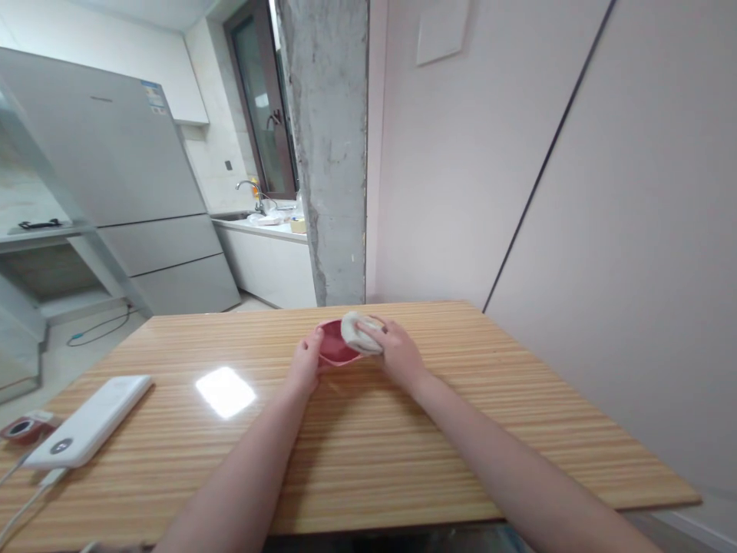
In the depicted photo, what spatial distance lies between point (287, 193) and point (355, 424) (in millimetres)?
2136

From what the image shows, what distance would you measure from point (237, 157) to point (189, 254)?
122.5 centimetres

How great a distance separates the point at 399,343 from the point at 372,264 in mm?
503

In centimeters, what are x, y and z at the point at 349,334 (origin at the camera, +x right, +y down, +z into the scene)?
(-3.2, 11.8, 36.7)

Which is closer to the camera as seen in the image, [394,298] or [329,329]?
[329,329]

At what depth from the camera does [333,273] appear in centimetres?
90.4

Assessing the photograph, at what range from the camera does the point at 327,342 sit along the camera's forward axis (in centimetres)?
45.6

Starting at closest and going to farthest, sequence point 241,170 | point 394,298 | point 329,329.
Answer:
point 329,329 < point 394,298 < point 241,170

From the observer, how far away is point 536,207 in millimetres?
534

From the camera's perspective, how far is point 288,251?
4.326 ft

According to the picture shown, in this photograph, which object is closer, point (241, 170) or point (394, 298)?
point (394, 298)

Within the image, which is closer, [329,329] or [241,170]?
[329,329]

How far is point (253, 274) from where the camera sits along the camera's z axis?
1620 mm

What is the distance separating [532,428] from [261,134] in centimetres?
256.5

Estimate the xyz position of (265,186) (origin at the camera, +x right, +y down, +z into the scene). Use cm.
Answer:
(-87.9, -101.5, 189.4)

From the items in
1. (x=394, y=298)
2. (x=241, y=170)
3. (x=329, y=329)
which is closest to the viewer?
(x=329, y=329)

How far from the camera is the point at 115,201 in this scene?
38.32 inches

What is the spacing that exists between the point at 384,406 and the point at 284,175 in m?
2.17

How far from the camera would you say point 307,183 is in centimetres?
73.7

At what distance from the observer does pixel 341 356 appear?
43.6 centimetres

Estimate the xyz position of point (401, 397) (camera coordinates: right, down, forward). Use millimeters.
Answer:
(49, 252, 389)

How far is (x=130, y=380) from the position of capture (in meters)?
0.37

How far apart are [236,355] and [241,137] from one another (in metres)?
2.15
